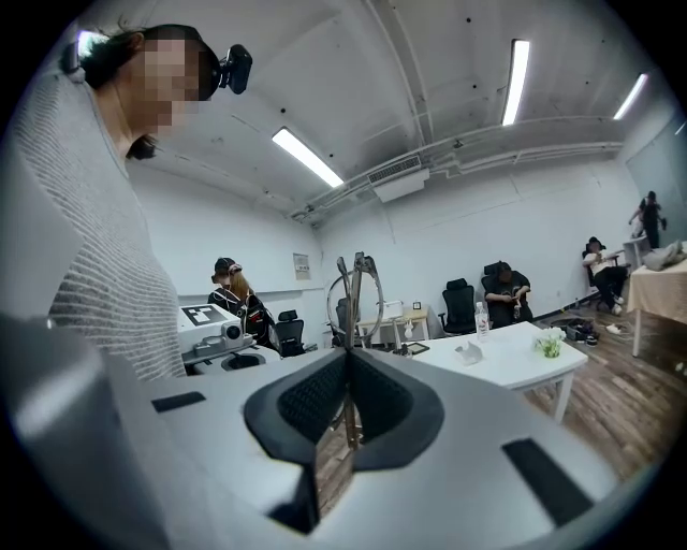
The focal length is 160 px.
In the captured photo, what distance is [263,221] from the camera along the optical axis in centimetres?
255.0

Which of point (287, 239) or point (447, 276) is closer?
point (447, 276)

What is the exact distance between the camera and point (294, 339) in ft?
7.214

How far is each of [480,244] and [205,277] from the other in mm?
4115

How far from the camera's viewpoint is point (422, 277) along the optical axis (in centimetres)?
276.6

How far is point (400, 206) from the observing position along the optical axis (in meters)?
2.998

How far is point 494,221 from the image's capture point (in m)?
2.186

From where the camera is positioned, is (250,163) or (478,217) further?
(478,217)

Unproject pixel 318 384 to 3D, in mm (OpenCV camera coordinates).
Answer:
(-19, 66, 79)

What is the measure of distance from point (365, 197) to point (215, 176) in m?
2.751

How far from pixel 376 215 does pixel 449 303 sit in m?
2.189

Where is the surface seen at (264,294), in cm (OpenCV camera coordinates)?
(-139.2, 42.5, 235.1)

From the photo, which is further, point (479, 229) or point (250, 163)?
point (479, 229)

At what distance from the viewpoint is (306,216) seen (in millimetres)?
3265

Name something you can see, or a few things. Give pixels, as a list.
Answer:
- glasses (360,289)

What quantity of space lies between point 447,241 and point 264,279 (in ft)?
10.355

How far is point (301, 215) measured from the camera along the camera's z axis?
126.59 inches

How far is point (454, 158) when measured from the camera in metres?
2.061
